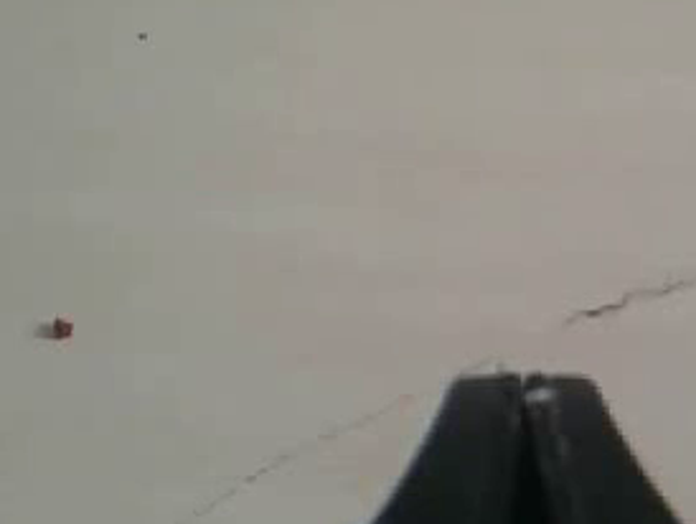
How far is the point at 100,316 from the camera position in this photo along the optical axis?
1.312 feet

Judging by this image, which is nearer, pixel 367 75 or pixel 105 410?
pixel 105 410

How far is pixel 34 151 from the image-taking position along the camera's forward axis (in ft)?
1.545

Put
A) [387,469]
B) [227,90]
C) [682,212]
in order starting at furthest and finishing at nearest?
[227,90] → [682,212] → [387,469]

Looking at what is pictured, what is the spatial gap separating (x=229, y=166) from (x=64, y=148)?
0.205 ft

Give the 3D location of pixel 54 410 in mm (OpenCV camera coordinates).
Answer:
(-81, 41, 372)

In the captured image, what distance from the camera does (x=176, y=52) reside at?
517 mm

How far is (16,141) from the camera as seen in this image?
47.6cm

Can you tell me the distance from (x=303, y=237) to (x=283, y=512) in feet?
0.361

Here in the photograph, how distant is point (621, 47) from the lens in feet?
1.622

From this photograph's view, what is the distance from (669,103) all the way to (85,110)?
0.728 feet

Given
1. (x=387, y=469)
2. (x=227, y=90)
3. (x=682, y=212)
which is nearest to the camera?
(x=387, y=469)

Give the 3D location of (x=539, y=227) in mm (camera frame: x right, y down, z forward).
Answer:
(63, -11, 412)

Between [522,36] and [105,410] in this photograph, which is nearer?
[105,410]

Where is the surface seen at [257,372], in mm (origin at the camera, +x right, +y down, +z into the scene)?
(-25, 32, 375)

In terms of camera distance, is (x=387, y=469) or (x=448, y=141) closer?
(x=387, y=469)

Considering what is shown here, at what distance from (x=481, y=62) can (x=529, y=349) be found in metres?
0.163

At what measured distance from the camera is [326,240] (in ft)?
1.370

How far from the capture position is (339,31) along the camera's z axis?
0.520 meters

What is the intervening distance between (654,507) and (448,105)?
1.278 feet

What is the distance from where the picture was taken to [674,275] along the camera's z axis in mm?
388

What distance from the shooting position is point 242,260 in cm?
41.4

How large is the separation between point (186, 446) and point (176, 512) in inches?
0.86
